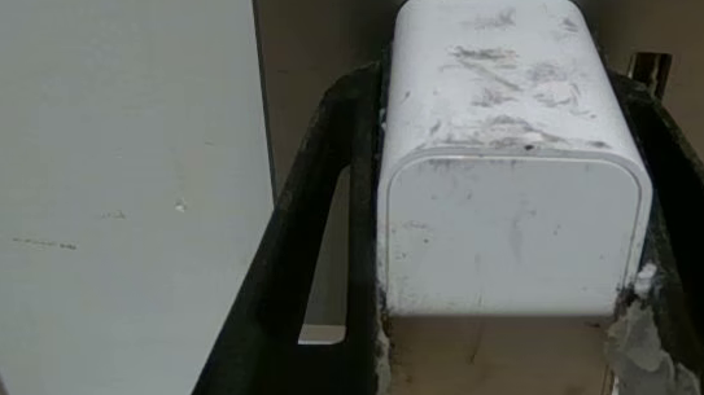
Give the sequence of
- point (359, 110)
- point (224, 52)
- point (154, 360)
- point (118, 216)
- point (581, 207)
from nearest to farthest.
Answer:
1. point (581, 207)
2. point (359, 110)
3. point (224, 52)
4. point (118, 216)
5. point (154, 360)

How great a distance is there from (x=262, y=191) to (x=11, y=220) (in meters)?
0.05

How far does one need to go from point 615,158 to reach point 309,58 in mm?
55

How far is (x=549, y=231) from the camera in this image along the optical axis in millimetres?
94

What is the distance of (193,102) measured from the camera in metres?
0.15

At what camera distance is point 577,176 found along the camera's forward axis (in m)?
0.09

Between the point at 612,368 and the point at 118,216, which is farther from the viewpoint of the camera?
the point at 118,216

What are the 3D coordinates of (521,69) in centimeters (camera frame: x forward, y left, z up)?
(10.3, -2.1, 1.6)

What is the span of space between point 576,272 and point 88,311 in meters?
0.12

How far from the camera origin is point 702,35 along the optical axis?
0.12 meters

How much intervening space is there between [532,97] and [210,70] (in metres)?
0.06

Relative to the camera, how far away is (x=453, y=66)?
0.340 ft

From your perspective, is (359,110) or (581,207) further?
(359,110)

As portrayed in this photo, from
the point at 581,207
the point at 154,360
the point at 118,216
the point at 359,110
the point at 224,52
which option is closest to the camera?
the point at 581,207

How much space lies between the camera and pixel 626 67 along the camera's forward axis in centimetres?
12.4

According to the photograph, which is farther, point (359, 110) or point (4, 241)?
point (4, 241)

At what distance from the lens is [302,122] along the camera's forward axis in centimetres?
13.7

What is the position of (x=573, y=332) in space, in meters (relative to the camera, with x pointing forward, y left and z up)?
(0.102, -0.027, -0.016)

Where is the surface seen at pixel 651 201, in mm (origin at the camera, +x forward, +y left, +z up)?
(97, -35, 0)

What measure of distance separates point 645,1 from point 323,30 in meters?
0.05

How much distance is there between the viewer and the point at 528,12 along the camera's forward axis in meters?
0.11

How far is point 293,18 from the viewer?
124mm
